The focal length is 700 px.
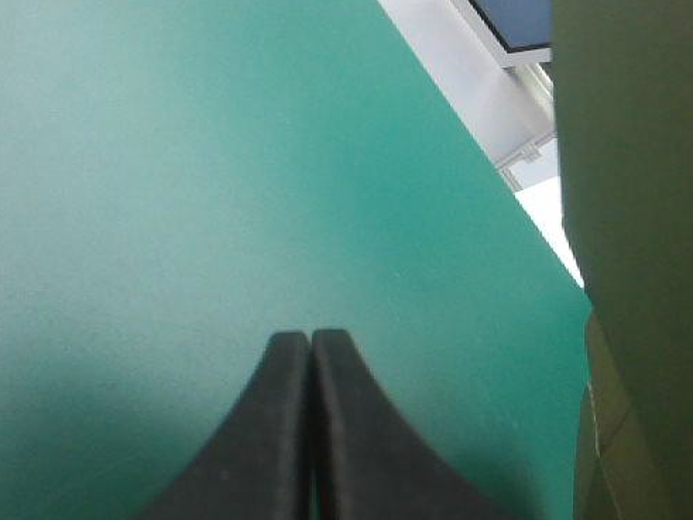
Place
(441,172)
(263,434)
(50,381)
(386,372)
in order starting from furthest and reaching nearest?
(441,172) > (386,372) > (50,381) > (263,434)

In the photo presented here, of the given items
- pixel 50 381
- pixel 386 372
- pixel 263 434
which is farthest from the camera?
pixel 386 372

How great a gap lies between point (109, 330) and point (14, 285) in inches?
2.10

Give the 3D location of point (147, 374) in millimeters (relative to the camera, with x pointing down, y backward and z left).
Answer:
(60, -372, 106)

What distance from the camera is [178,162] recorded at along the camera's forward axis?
0.465m

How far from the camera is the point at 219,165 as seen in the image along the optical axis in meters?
0.496

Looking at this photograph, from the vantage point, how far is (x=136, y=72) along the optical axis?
0.477m

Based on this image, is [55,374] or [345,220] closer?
[55,374]

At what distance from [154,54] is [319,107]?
18.2cm

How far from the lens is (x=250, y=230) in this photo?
0.485m

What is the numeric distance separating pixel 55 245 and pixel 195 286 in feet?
0.291

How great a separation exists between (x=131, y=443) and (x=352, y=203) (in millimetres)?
306

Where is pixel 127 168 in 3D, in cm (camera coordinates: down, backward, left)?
(-5.8, -43.1, 13.8)

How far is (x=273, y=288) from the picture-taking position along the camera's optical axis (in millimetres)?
474

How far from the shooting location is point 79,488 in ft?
1.048

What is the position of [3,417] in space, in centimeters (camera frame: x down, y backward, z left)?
(7.0, -30.9, 15.1)

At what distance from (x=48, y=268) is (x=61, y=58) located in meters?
0.156

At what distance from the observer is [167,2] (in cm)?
54.8

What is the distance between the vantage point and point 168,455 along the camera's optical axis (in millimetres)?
359

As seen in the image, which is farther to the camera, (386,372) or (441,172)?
(441,172)

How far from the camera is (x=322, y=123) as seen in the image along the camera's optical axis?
630 mm

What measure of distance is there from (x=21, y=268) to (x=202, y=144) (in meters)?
0.180
